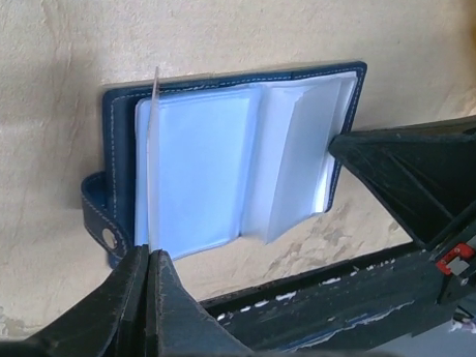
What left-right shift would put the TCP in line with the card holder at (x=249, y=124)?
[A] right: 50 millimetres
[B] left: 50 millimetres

A

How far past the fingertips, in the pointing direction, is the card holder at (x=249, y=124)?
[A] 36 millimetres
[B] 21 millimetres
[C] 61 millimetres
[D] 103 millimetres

D

